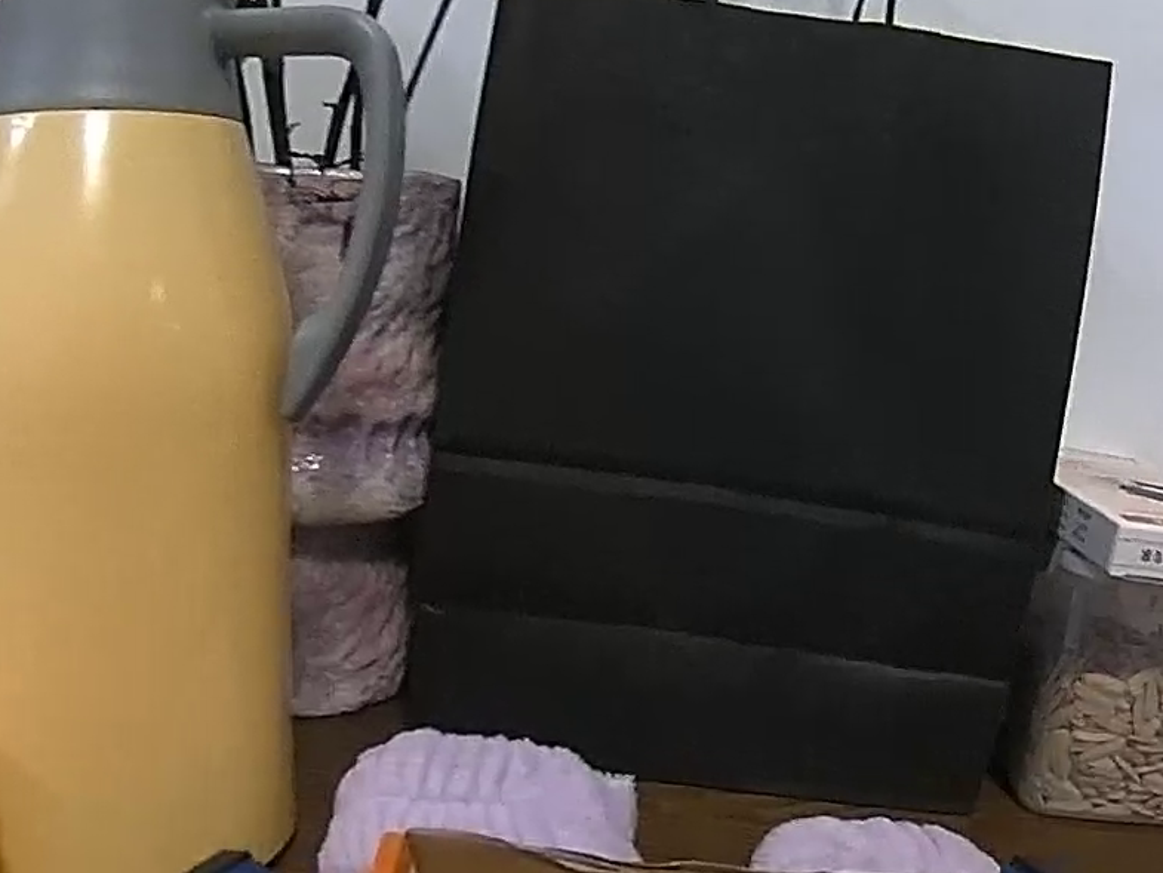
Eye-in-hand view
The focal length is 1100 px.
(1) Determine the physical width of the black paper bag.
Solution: Maybe 24.7 cm.
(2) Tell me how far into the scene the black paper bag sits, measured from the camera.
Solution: It's about 41.8 cm away.
